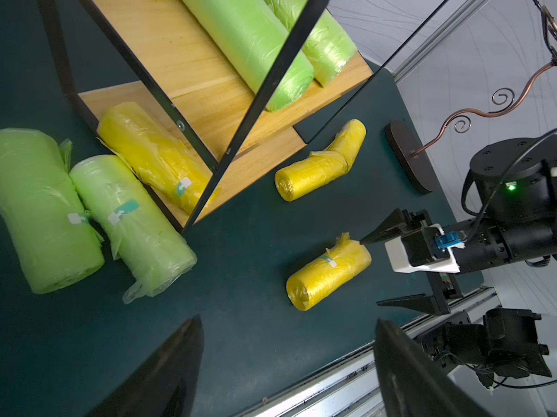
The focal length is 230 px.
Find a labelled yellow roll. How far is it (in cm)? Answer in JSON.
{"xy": [345, 259], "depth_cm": 34.9}
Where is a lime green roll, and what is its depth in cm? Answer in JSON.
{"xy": [25, 167], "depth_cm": 19.8}
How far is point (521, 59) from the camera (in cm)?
61.2
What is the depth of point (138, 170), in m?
0.25
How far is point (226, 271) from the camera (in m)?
0.30
